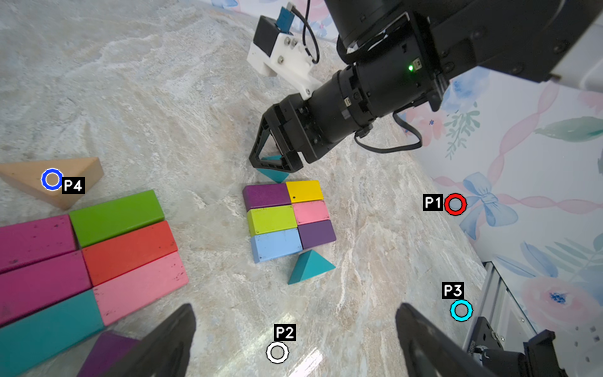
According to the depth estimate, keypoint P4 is 159 millimetres from the camera.
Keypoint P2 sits 220 millimetres from the camera.
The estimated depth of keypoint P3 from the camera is 416 millimetres.
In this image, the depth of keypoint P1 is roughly 599 millimetres.
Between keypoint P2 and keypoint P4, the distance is 241 millimetres.
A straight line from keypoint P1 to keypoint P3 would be 290 millimetres long.
